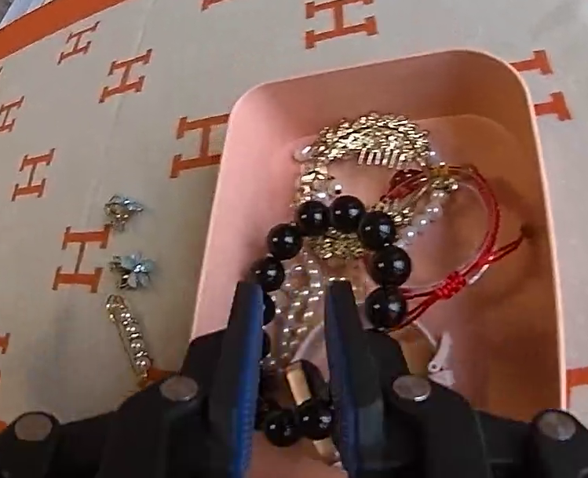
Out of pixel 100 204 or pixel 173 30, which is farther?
pixel 173 30

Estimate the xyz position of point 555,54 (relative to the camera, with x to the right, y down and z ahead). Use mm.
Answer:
(133, -89, 204)

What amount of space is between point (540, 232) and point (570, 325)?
0.132ft

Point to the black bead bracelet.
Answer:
(370, 229)

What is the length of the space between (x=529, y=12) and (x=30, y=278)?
35.7cm

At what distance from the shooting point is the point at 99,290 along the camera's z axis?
0.880ft

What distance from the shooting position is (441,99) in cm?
20.2

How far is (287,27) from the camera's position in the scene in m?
0.287

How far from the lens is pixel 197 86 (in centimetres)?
29.9

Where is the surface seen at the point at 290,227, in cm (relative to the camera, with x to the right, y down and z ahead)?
(-0.1, -0.5, 19.8)

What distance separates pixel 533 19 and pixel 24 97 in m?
0.443

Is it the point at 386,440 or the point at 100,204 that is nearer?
the point at 386,440

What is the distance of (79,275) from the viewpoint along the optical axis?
28.0cm

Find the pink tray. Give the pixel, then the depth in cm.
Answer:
[542, 194], 14.5 cm

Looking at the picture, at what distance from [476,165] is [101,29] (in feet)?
1.190

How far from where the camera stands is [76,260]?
285 mm

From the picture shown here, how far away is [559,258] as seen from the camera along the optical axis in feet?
0.574

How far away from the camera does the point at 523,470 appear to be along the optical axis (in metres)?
0.069

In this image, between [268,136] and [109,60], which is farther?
[109,60]
